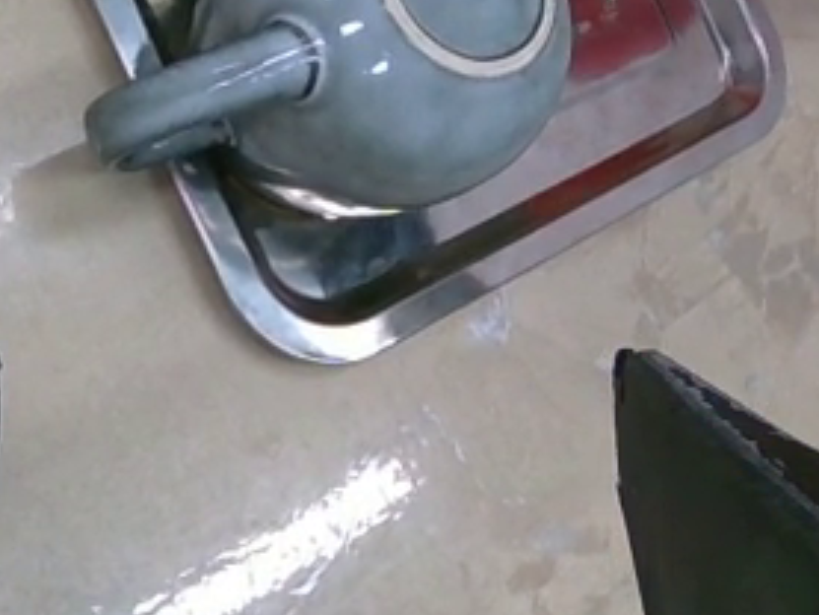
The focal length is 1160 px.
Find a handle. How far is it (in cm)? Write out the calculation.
Location: (172, 110)
Edge pixels: (91, 145), (319, 54)
Size in the image = sqrt((319 - 91)^2 + (145 - 54)^2) = 245 px
Actual size ≈ 5.8 cm
Depth = focal length * actual size / size in the image = 1160 * 5.8 / 245 = 27.5 cm
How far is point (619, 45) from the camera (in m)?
0.426
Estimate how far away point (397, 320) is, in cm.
34.3
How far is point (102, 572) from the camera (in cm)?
29.3
